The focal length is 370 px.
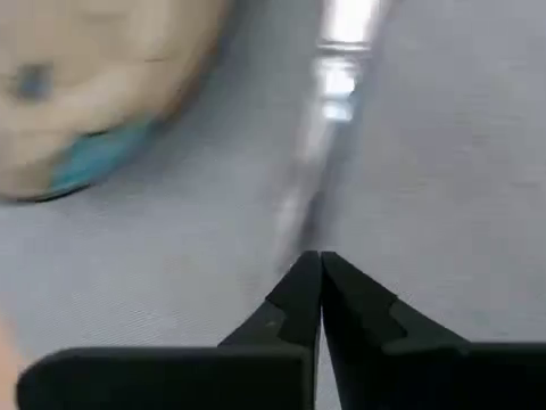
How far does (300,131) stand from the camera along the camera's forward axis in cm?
13.0

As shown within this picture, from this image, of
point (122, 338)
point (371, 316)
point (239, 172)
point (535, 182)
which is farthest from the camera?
point (122, 338)

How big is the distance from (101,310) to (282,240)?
0.308 feet

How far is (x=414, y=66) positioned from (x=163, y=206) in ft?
0.350

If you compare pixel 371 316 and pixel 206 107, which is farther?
pixel 206 107

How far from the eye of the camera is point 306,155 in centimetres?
13.0

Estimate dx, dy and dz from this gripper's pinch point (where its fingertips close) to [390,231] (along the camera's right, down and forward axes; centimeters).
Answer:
(2.5, -1.0, 1.4)

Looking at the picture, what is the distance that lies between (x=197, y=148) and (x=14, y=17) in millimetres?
99

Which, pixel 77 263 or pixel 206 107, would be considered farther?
pixel 77 263

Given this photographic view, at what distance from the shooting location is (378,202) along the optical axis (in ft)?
0.404

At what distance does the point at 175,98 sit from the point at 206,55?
0.80 inches

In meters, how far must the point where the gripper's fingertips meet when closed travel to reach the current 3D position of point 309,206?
0.029

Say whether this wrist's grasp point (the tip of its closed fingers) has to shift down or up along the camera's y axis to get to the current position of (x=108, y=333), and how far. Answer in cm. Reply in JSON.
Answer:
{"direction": "down", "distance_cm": 3.9}

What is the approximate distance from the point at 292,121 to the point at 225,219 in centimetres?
4.5

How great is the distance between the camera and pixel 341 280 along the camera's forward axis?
0.083 meters

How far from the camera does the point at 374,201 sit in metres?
0.124

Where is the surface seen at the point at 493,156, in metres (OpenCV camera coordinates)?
(0.068, -0.015, 0.110)

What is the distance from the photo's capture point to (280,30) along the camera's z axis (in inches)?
5.09

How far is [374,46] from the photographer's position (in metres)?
0.119

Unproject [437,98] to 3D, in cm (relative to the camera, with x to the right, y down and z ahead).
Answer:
(5.2, -3.4, 11.4)

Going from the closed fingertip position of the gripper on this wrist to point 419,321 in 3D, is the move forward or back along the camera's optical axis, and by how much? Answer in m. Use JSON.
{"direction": "back", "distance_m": 0.044}

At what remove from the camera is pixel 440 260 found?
118 mm

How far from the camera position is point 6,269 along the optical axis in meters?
0.189

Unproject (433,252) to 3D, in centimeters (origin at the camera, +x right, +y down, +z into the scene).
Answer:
(5.3, 1.5, 11.8)

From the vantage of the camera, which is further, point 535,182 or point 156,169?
point 156,169

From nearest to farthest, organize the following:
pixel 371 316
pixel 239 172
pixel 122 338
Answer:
pixel 371 316, pixel 239 172, pixel 122 338
